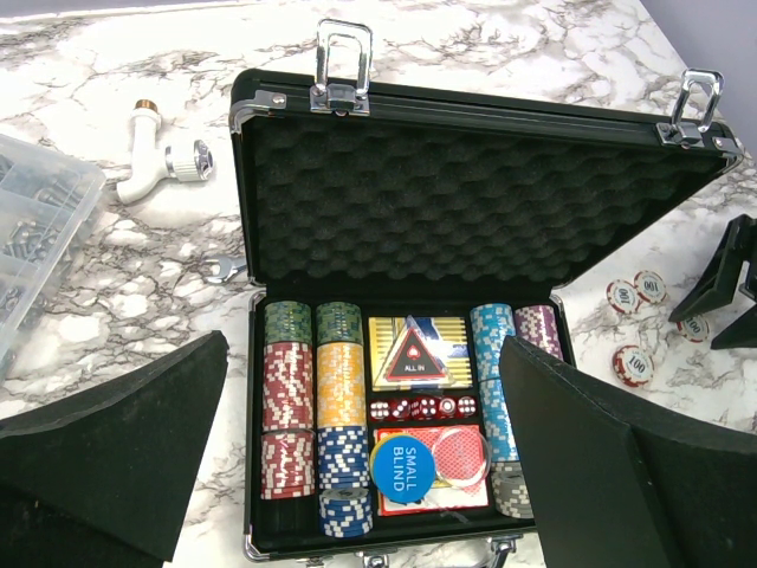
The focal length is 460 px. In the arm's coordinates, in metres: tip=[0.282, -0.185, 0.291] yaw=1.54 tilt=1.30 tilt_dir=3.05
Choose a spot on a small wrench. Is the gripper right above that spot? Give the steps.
Small wrench: at (230, 266)
Where the gripper would land: (308, 434)
Offset right in the image ≈ -0.081 m
Offset up in the image ≈ 0.153 m
Image right, in the arm's axes = (cos(yaw), sin(yaw)) = (cos(1.54), sin(1.54)) = (0.031, 1.000)
Image up, in the arm's axes = (-sin(yaw), cos(yaw)) = (-1.000, 0.031)
Move = offset right × image right + offset up × image up = -0.081 × (0.031, 1.000) + 0.153 × (-1.000, 0.031) = (-0.156, -0.076) m
New position = tip + move = (0.282, -0.185) + (-0.156, -0.076) = (0.126, -0.261) m
Distance to move = √((-0.156)² + (-0.076)²) = 0.174 m
Lined up (within 0.02 m)? 0.174 ≥ 0.02, so no
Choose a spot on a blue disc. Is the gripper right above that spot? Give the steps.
Blue disc: at (403, 470)
Where the gripper would land: (308, 434)
Offset right in the image ≈ 0.076 m
Offset up in the image ≈ -0.025 m
Image right, in the arm's axes = (cos(yaw), sin(yaw)) = (cos(1.54), sin(1.54)) = (0.031, 1.000)
Image up, in the arm's axes = (-sin(yaw), cos(yaw)) = (-1.000, 0.031)
Move = offset right × image right + offset up × image up = 0.076 × (0.031, 1.000) + (-0.025) × (-1.000, 0.031) = (0.027, 0.075) m
New position = tip + move = (0.282, -0.185) + (0.027, 0.075) = (0.309, -0.110) m
Distance to move = √(0.027² + 0.075²) = 0.080 m
Lined up (within 0.02 m)? 0.080 ≥ 0.02, so no
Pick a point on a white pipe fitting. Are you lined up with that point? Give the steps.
White pipe fitting: at (187, 162)
Where the gripper would land: (308, 434)
Offset right in the image ≈ -0.128 m
Offset up in the image ≈ 0.239 m
Image right, in the arm's axes = (cos(yaw), sin(yaw)) = (cos(1.54), sin(1.54)) = (0.031, 1.000)
Image up, in the arm's axes = (-sin(yaw), cos(yaw)) = (-1.000, 0.031)
Move = offset right × image right + offset up × image up = -0.128 × (0.031, 1.000) + 0.239 × (-1.000, 0.031) = (-0.243, -0.121) m
New position = tip + move = (0.282, -0.185) + (-0.243, -0.121) = (0.039, -0.306) m
Distance to move = √((-0.243)² + (-0.121)²) = 0.271 m
Lined up (within 0.02 m)? 0.271 ≥ 0.02, so no
